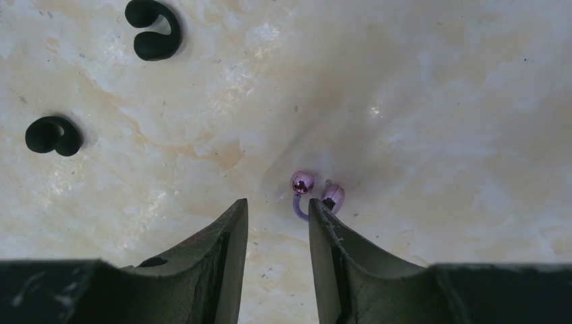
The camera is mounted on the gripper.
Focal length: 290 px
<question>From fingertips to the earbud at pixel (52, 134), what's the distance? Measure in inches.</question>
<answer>Approximately 5.4 inches.</answer>
